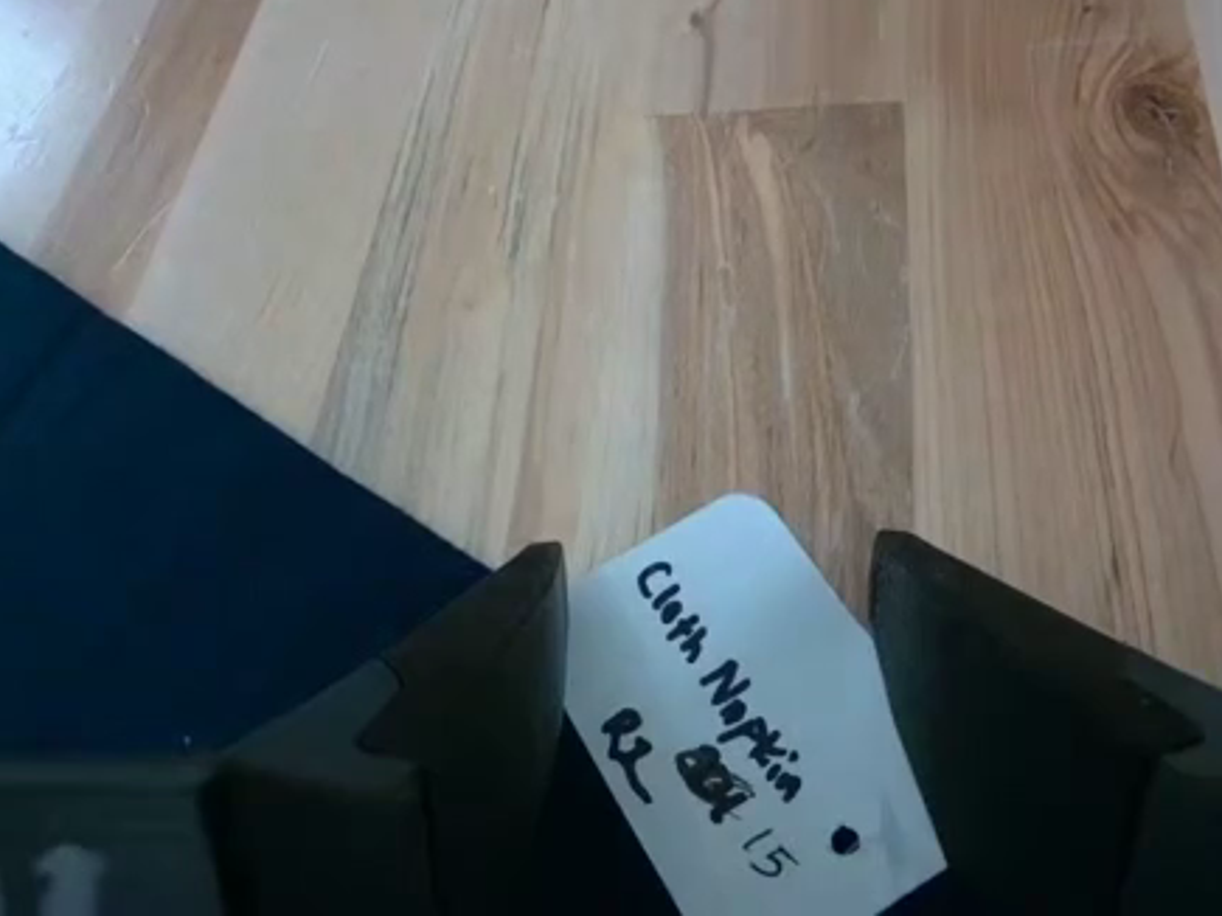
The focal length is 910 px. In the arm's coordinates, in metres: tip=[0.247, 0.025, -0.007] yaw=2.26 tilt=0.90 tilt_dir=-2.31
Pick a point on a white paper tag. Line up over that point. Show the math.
White paper tag: at (759, 706)
Going straight down, the gripper lands at: (716, 586)
Gap right in the image ≈ 0.005 m
Gap up in the image ≈ -0.016 m
Image right, in the arm's axes = (cos(yaw), sin(yaw)) = (cos(2.26), sin(2.26)) = (-0.636, 0.772)
Image up, in the arm's axes = (-sin(yaw), cos(yaw)) = (-0.772, -0.636)
Move = gap right × image right + gap up × image up = 0.005 × (-0.636, 0.772) + (-0.016) × (-0.772, -0.636) = (0.009, 0.014) m
Target = tip + move = (0.247, 0.025) + (0.009, 0.014) = (0.256, 0.039) m
Distance to move = √(0.009² + 0.014²) = 0.017 m
Lined up already (within 0.02 m)? 0.017 < 0.02, so yes
